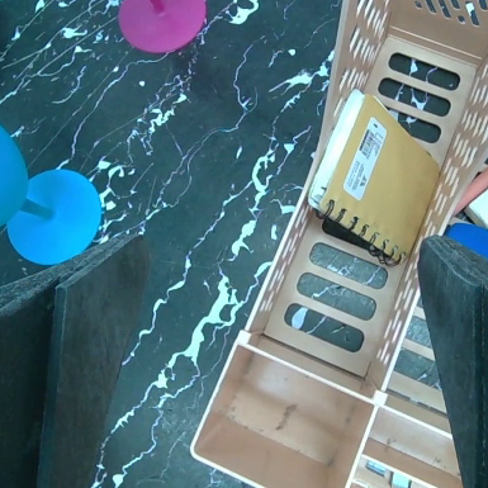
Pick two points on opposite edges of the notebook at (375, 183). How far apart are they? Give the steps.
Real size ≈ 7.9 cm
Opposite edges: (354, 233), (400, 125)
Size in the image = √((400 - 354)² + (233 - 125)²) = 117 px
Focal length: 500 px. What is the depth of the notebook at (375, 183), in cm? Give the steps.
Distance = focal length × real size / size in the image = 500 × 7.9 / 117 = 33.8 cm
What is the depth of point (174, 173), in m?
0.390
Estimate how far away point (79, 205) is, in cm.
38.4
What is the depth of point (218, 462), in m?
0.264
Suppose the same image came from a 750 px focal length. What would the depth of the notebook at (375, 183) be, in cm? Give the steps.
Distance = focal length × real size / size in the image = 750 × 7.9 / 117 = 50.6 cm
